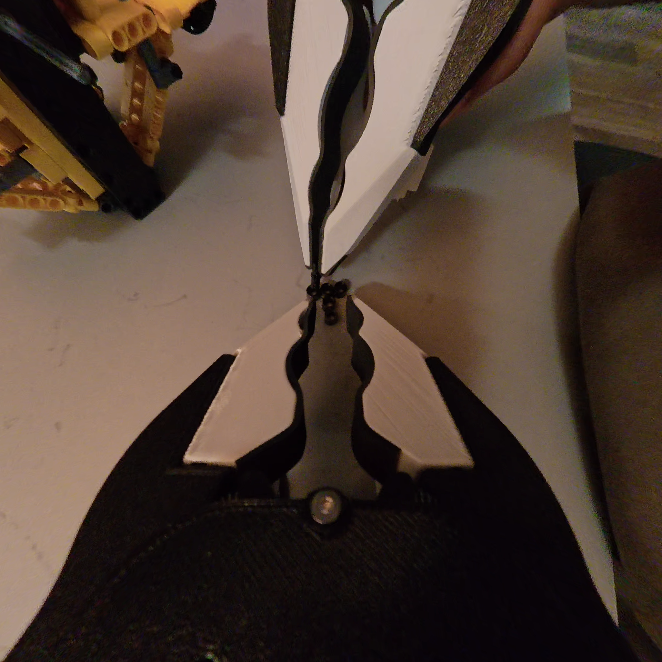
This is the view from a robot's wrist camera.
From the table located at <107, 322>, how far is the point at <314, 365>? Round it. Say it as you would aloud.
five inches
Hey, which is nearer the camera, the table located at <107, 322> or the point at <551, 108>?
the table located at <107, 322>
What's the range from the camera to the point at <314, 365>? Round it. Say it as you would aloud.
six inches
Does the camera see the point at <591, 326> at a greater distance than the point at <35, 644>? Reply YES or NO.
YES
